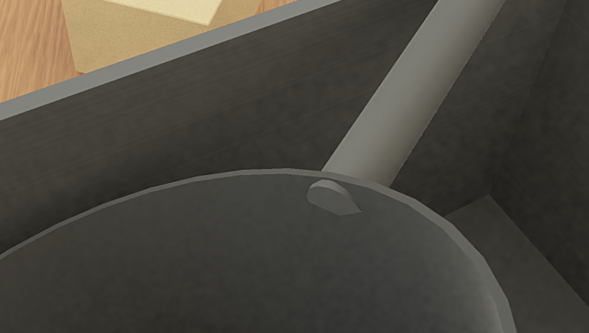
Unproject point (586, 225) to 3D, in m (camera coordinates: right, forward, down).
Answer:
(0.164, 0.472, 0.033)

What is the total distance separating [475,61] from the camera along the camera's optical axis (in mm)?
415

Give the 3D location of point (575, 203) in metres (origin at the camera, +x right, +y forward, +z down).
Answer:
(0.158, 0.473, 0.021)

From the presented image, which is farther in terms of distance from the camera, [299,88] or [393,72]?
[299,88]

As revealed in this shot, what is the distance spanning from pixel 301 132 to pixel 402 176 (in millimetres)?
103

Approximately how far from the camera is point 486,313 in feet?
0.718

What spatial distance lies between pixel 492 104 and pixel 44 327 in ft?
0.880

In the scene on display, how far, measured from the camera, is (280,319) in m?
0.318

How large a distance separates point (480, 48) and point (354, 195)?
17.7cm

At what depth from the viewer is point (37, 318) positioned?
298 millimetres

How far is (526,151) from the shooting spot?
1.623 ft

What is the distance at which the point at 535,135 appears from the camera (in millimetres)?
481

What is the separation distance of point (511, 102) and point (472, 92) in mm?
43

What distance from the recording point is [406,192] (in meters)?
0.480

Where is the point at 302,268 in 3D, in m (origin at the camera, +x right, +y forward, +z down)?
(0.003, 0.299, 0.036)

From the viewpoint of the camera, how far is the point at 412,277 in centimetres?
26.3

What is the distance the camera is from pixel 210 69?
31.6cm

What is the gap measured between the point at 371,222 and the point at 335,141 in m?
0.139

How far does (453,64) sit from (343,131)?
0.348ft
